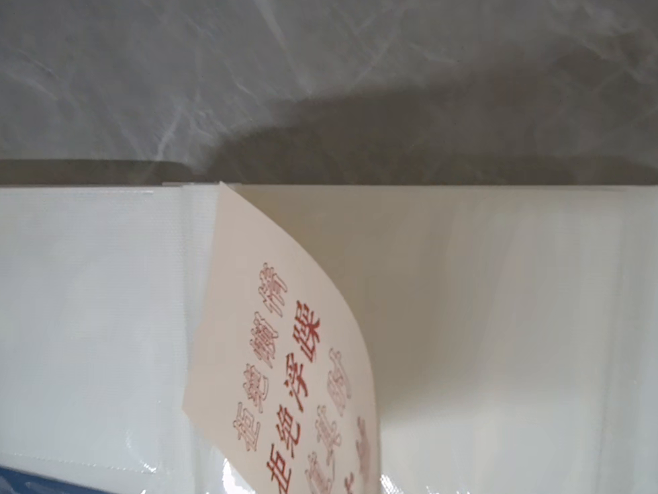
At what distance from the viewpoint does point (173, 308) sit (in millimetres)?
194

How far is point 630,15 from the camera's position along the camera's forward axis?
0.508 feet

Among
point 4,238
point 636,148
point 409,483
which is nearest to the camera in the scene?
point 636,148

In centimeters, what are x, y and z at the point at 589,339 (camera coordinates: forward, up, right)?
(16.2, -3.3, 10.0)

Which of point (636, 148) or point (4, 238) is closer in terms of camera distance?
point (636, 148)

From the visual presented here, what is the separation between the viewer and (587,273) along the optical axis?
0.531 ft

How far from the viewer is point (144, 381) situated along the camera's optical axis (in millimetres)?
193

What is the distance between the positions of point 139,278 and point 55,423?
76 millimetres

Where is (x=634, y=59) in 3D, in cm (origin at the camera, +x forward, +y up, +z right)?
(15.5, 6.0, 10.6)

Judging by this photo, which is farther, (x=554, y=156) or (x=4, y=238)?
(x=4, y=238)

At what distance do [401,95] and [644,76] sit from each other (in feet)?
0.277

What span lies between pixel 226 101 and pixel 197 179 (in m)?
0.031

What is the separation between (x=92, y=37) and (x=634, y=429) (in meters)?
0.262

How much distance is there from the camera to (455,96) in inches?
6.68

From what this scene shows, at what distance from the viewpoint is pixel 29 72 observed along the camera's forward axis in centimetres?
21.0

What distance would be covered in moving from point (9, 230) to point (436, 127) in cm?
18.7

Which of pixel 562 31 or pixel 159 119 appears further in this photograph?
pixel 159 119

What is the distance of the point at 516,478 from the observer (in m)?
0.170

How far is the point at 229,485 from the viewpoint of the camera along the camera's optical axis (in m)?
0.195

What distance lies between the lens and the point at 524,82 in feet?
0.538

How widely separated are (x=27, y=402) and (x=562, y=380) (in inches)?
9.07

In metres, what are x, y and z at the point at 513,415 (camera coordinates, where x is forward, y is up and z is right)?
(0.170, -0.063, 0.074)

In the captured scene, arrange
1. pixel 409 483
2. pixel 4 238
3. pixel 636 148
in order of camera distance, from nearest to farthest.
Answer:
pixel 636 148
pixel 409 483
pixel 4 238
